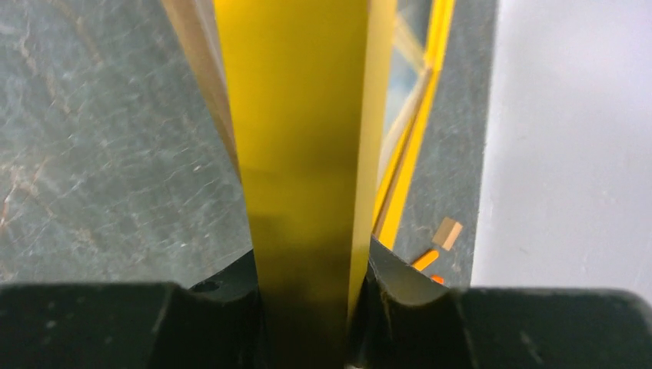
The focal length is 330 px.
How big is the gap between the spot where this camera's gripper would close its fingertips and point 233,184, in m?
0.22

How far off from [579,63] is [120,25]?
1.805ft

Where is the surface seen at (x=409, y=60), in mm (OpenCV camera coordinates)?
(106, -157, 414)

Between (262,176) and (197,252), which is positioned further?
(197,252)

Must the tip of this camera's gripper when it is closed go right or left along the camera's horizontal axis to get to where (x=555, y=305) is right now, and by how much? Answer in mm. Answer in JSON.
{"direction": "right", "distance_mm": 25}

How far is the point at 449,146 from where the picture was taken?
0.53m

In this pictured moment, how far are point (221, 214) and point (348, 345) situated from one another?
28.5cm

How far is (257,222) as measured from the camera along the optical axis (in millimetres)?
67

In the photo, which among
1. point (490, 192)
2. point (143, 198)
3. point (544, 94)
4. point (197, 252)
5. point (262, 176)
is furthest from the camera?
point (490, 192)

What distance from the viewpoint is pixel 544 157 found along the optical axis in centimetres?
52.8

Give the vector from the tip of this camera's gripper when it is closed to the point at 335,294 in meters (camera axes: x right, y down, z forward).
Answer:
(0.004, 0.008, -0.075)

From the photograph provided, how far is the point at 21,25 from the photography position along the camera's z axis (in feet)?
0.75

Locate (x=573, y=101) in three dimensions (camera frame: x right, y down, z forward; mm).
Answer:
(359, -121, 473)

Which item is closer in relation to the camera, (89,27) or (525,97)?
(89,27)

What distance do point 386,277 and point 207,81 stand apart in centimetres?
26.5

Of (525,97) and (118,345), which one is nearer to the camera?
(118,345)

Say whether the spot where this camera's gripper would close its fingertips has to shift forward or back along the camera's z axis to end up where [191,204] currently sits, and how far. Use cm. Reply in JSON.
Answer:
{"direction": "forward", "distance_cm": 17.7}

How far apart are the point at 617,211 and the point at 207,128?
21.84 inches

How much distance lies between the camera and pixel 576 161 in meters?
0.49

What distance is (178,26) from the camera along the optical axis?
0.891 feet

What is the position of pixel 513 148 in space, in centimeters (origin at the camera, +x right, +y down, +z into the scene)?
(32.4, -6.3, 56.5)

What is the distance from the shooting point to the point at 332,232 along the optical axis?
6.5cm

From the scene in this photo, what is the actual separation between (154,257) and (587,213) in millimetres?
591

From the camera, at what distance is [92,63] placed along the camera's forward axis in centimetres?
25.4

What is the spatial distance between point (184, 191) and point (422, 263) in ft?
1.33

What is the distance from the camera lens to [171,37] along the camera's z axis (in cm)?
27.1

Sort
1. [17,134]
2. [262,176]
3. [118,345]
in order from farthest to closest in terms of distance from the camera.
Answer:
[17,134] → [262,176] → [118,345]
